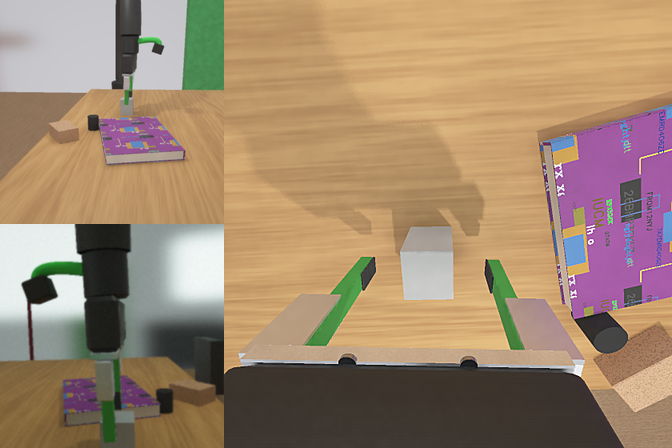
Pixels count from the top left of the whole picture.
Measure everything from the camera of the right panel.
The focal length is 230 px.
(1) Tell me the sideways offset of the box at (640, 368) relative to the end effector.
Solution: It's 17.4 centimetres to the right.
(2) Tell me the sideways offset of the cylinder relative to the end effector.
Solution: It's 12.7 centimetres to the right.
(3) As viewed from the wrist camera, by how much is the box at (640, 368) above or below the gripper's line?
Solution: A correction of 10.6 centimetres down.
(4) To aim the TCP right at the cylinder, is that up or down in the image?
Solution: In the picture, down.
(5) If the hand keeps moving straight where it points, how far until the fingertips are level with the box at (640, 368)?
Solution: The box at (640, 368): 1.7 centimetres.
